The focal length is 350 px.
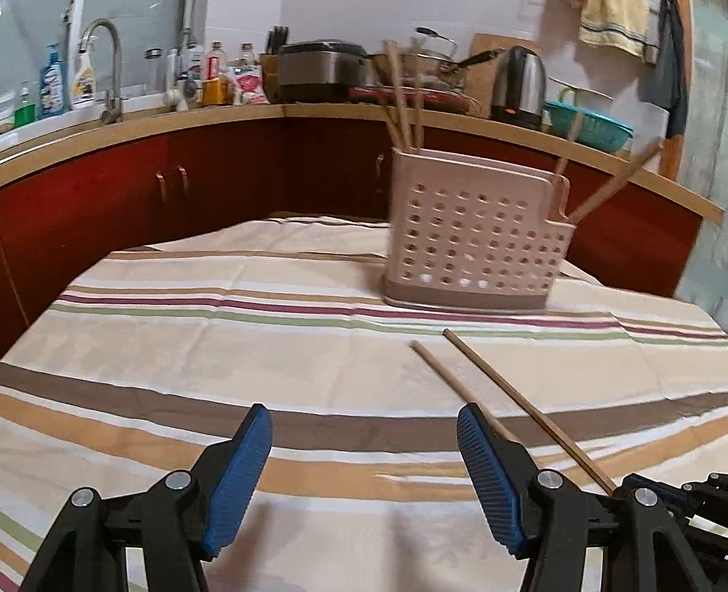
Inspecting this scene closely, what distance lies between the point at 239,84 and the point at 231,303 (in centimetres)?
104.4

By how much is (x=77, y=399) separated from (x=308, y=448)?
7.67 inches

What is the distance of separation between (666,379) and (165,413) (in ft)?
1.521

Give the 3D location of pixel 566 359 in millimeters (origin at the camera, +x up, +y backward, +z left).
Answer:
(-57, -288, -191)

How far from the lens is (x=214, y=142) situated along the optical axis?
29.10 inches

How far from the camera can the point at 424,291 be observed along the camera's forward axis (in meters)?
0.339

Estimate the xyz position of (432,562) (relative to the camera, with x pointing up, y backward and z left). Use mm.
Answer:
(-135, -140, -35)

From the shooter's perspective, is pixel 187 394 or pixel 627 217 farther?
pixel 627 217

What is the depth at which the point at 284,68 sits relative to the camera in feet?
3.114

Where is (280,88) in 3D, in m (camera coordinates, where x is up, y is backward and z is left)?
(0.690, -0.994, 0.271)

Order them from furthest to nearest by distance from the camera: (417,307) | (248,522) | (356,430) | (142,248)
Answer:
(142,248), (417,307), (356,430), (248,522)

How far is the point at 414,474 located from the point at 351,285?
224 mm

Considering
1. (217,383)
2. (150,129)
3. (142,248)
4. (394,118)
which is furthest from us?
(150,129)

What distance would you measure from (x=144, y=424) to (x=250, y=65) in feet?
4.247

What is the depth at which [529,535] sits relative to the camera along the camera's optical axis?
0.057m

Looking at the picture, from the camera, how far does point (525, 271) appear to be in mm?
324

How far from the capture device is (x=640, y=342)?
0.319m

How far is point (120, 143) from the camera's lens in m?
0.522

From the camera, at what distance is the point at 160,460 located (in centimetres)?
17.6

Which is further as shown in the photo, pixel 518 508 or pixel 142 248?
pixel 142 248

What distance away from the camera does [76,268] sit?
51.8cm

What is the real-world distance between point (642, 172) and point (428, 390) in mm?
662

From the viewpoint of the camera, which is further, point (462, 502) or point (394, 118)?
point (394, 118)
